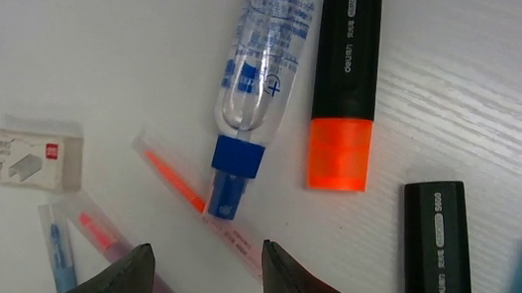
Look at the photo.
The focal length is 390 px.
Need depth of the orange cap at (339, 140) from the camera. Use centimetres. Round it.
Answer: 17 centimetres
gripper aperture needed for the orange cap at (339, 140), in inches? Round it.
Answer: 1 inch
